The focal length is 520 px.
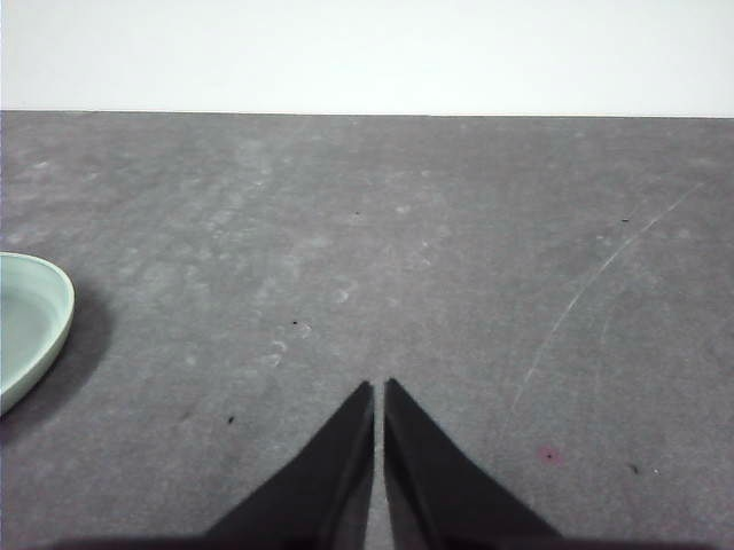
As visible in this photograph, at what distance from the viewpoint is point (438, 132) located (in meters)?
0.64

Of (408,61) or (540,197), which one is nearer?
(540,197)

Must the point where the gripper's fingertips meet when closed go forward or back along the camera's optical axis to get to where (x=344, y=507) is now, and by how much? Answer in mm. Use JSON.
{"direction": "back", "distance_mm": 42}

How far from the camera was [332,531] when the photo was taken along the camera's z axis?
2.85 inches

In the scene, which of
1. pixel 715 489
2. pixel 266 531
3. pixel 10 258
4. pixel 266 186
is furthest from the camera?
pixel 266 186

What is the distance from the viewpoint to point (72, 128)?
0.68m

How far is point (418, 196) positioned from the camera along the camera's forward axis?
19.27 inches

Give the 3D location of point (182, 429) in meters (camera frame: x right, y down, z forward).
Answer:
(-0.098, 0.079, 0.263)

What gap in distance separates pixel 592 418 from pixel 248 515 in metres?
0.24

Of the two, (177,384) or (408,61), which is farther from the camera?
(408,61)

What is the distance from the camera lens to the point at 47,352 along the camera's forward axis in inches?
10.74

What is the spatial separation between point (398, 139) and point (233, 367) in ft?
1.32

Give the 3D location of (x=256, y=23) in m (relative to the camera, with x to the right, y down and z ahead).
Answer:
(-0.152, -0.318, 0.660)

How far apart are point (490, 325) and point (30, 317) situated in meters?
0.30

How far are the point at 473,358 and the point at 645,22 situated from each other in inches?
21.08

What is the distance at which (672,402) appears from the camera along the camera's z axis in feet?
0.90

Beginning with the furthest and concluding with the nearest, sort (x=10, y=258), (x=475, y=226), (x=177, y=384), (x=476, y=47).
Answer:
(x=476, y=47) > (x=475, y=226) > (x=10, y=258) > (x=177, y=384)

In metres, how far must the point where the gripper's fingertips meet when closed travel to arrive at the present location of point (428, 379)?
0.17

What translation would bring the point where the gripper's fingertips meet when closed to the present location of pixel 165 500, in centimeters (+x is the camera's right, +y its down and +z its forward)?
(-9.4, 7.1, 10.7)

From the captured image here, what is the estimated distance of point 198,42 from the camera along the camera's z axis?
68.0 centimetres

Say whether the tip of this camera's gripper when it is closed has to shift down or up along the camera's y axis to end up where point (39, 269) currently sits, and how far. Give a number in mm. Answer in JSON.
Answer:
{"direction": "up", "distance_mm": 32}

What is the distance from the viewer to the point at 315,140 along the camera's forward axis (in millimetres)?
623

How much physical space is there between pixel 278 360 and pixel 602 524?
0.18m

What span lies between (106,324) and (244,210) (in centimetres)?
17.3

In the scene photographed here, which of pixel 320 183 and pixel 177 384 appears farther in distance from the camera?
pixel 320 183

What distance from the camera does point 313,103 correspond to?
0.71m

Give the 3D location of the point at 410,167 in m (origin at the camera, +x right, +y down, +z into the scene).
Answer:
(0.036, -0.113, 0.549)
